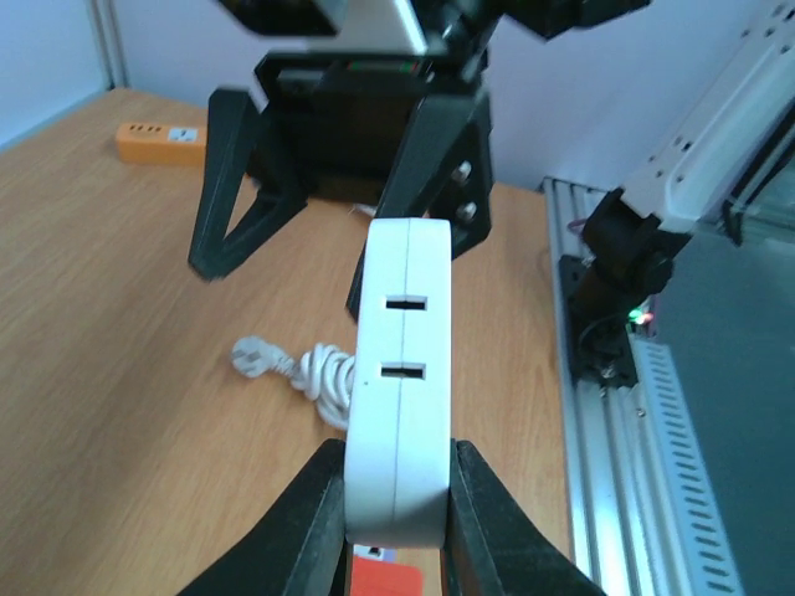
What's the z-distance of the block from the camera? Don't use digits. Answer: Eighty-one millimetres
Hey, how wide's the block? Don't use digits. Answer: Sixteen millimetres
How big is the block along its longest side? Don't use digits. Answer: Fifty-seven millimetres
